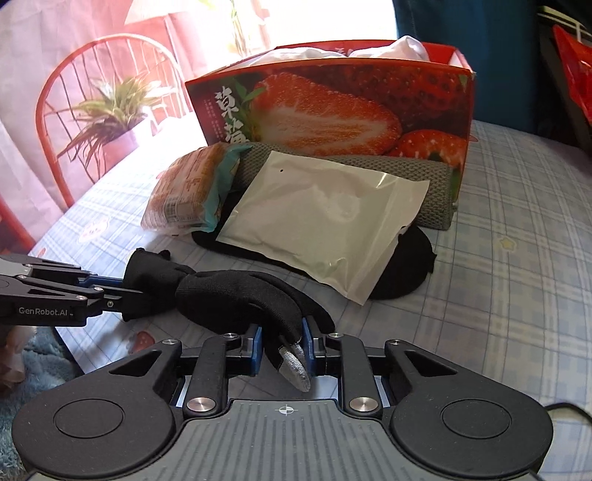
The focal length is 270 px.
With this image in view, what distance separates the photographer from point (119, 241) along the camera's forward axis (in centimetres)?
30.3

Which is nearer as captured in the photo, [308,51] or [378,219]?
[378,219]

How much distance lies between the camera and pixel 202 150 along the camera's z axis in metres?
0.269

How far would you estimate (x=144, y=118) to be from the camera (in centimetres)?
55.4

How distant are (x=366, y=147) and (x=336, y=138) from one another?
0.030 meters

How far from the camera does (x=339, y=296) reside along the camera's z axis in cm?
19.1

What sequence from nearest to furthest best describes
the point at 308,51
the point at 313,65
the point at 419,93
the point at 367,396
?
the point at 367,396 < the point at 419,93 < the point at 313,65 < the point at 308,51

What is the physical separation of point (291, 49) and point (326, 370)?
40.9cm

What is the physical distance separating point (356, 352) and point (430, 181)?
166 millimetres

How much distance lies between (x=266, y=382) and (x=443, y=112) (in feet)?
0.774

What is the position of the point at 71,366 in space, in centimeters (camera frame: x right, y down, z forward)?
(-20.8, 10.5, 19.6)

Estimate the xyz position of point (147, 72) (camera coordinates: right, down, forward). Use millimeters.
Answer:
(-333, -456, 502)

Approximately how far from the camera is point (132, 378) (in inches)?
2.41

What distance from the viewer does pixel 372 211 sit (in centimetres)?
19.7

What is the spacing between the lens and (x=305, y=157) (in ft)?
0.821

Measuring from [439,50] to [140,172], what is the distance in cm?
52.8

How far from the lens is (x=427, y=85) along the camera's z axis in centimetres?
15.9

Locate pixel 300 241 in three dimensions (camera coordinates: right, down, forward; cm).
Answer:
(1.3, -1.3, 20.5)

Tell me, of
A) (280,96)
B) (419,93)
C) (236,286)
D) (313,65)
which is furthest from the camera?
(280,96)

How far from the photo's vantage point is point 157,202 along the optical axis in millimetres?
257

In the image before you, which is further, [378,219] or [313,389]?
[378,219]

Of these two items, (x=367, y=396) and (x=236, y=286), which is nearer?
(x=367, y=396)

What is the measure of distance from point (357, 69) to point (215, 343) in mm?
218
